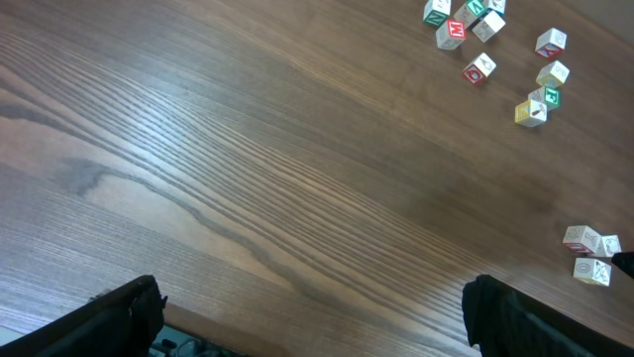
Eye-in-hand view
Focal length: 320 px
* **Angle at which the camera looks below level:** 74°
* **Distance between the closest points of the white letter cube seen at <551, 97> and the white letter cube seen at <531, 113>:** 12 mm
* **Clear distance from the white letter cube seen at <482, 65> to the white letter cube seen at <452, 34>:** 34 mm
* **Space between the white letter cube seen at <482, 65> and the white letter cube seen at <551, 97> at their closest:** 81 mm
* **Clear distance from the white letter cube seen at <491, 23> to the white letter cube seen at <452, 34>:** 42 mm
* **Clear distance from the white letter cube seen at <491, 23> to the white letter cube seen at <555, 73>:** 99 mm
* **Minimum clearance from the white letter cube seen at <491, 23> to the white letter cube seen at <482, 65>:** 51 mm
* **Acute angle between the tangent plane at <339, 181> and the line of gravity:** 90°
